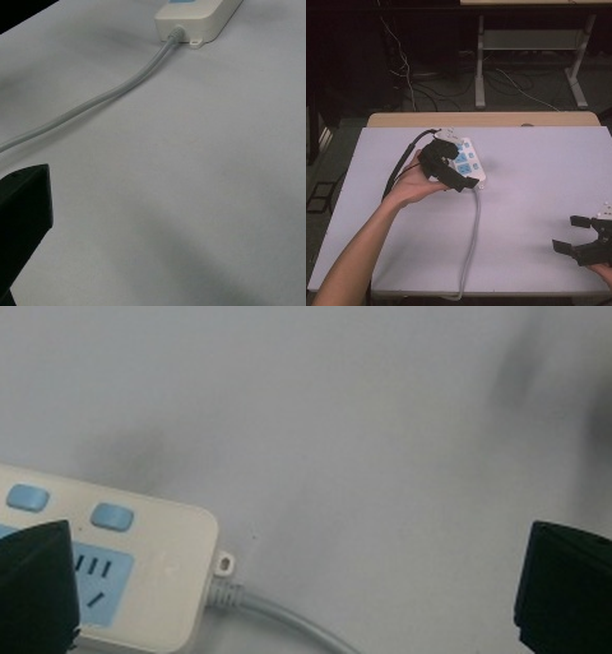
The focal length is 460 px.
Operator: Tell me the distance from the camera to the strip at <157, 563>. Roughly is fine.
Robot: Approximately 20 cm.
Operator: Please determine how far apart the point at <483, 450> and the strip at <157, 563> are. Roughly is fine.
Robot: That's roughly 22 cm.
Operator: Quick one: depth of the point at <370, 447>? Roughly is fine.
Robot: The point at <370, 447> sits about 29 cm away.
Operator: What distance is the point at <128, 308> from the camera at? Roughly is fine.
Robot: That's 32 cm.
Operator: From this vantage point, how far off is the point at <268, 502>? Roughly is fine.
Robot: Depth: 26 cm.
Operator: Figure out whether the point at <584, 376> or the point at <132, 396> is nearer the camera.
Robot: Should be the point at <132, 396>.
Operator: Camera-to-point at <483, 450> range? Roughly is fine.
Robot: The camera is 30 cm from the point at <483, 450>.
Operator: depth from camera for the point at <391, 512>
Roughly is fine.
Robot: 27 cm from the camera.
